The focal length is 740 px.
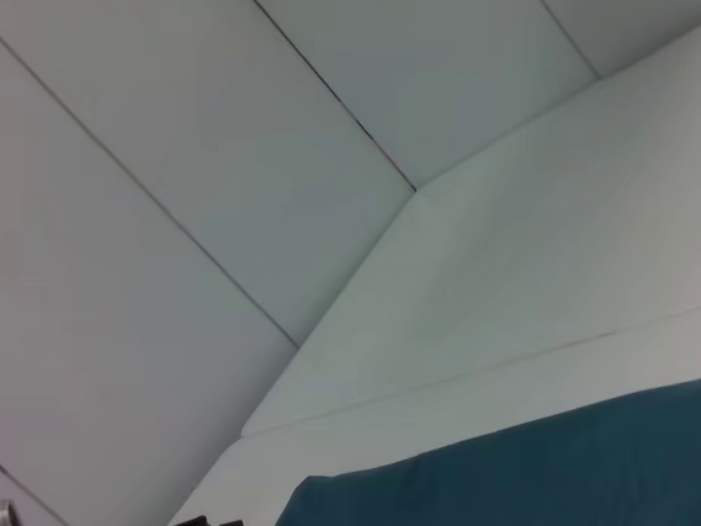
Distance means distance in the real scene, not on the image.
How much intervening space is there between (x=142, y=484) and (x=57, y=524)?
4.45 inches

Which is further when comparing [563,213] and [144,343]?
[144,343]

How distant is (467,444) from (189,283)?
627mm

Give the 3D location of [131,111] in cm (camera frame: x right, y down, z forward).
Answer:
(-31.7, -21.9, 108.9)

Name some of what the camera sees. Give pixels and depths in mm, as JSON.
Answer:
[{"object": "blue shirt", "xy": [524, 487], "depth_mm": 464}, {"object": "white table", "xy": [536, 272], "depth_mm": 721}]

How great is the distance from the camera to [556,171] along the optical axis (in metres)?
0.905

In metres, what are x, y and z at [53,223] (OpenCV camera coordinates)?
(-0.398, -0.053, 1.007)

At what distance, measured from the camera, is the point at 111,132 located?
3.510ft

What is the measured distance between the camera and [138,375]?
40.47 inches

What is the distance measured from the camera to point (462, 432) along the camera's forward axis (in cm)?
58.7

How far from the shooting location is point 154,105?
1110 millimetres

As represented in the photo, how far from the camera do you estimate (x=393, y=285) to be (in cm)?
102.6

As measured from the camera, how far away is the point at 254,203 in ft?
3.814

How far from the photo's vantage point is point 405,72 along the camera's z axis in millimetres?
1200

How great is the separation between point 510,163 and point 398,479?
1.978 ft

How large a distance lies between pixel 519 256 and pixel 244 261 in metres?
0.490

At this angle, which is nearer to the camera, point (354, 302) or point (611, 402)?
point (611, 402)

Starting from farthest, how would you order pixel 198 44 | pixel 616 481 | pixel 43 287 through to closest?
pixel 198 44 → pixel 43 287 → pixel 616 481
